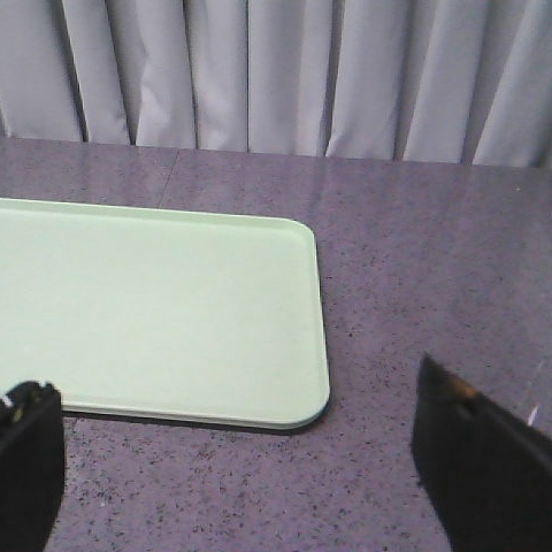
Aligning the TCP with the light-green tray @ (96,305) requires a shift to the left.
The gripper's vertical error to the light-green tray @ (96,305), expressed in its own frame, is 0.122 metres down.
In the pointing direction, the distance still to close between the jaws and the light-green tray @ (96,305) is 0.317 metres.
